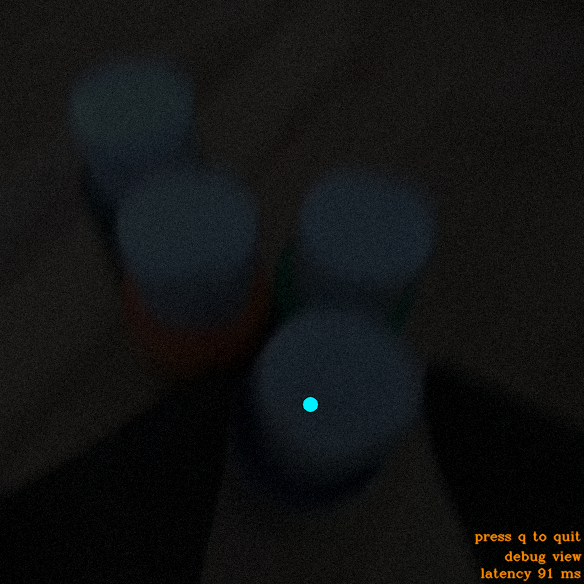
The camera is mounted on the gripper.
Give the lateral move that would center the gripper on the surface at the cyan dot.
Looks like 0.004 metres to the left.
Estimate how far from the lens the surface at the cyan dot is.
Its depth is about 0.086 metres.
